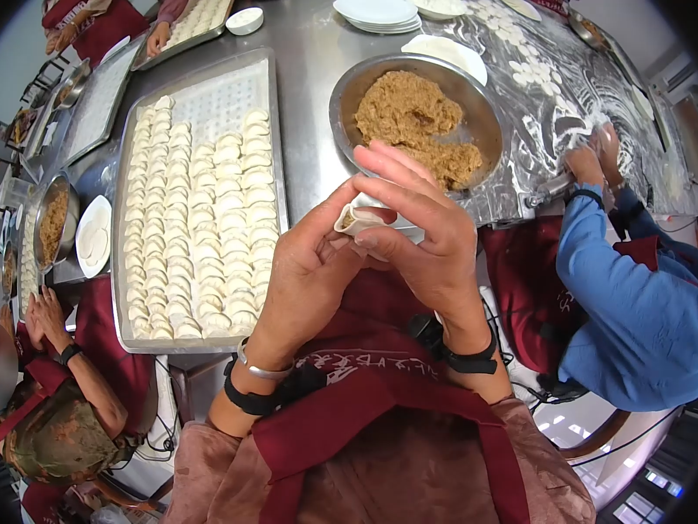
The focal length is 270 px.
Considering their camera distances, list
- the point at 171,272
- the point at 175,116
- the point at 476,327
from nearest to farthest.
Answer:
the point at 476,327
the point at 171,272
the point at 175,116

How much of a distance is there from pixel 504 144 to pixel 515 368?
508 mm

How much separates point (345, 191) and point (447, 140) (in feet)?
1.116

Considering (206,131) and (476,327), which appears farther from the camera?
(206,131)

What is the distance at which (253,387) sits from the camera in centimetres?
21.6

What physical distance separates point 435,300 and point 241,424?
0.226 meters

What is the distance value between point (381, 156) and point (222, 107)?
454mm

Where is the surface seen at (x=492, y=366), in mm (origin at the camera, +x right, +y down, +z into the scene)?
(154, 111, 241)

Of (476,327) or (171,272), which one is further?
(171,272)

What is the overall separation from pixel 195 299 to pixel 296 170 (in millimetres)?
286

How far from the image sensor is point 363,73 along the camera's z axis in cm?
36.9

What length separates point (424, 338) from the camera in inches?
11.60

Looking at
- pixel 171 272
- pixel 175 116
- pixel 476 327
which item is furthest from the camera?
pixel 175 116

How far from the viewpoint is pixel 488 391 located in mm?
259

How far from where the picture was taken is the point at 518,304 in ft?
1.589

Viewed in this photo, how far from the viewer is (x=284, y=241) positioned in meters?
0.188

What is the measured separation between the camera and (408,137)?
0.341 metres

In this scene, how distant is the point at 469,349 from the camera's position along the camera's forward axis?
0.776 ft

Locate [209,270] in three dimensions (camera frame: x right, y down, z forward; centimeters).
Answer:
(-22.7, 1.3, 39.6)

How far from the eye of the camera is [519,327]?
48.2cm

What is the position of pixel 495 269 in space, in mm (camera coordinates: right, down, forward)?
(331, 15, 544)

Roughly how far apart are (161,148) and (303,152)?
321 millimetres
